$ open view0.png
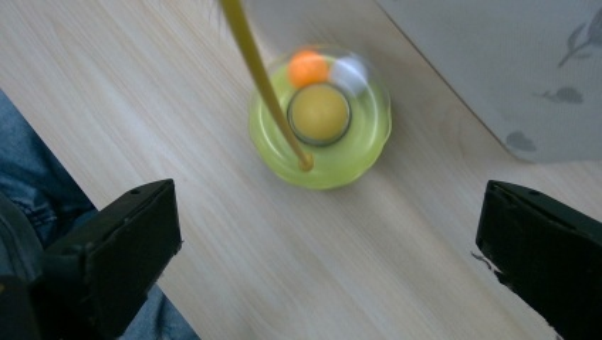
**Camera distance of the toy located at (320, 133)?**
Around 18.0 cm.

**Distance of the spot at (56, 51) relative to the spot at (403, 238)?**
Around 31.0 cm.

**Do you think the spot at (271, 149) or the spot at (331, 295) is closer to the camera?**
The spot at (271, 149).

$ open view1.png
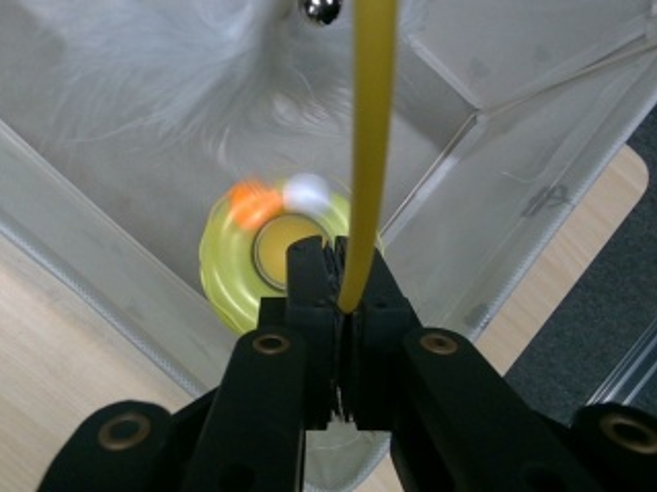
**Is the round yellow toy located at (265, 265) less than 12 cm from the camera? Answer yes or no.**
No.

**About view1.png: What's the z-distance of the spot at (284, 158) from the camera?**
Around 35.8 cm.

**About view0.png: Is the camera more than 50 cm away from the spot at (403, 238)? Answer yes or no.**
No.

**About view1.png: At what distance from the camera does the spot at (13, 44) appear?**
Around 32.5 cm.

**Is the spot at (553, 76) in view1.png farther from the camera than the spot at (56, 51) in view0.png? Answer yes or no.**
Yes.

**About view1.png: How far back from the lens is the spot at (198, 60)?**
Around 34.7 cm.

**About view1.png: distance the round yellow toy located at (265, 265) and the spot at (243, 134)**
Around 20.6 cm.

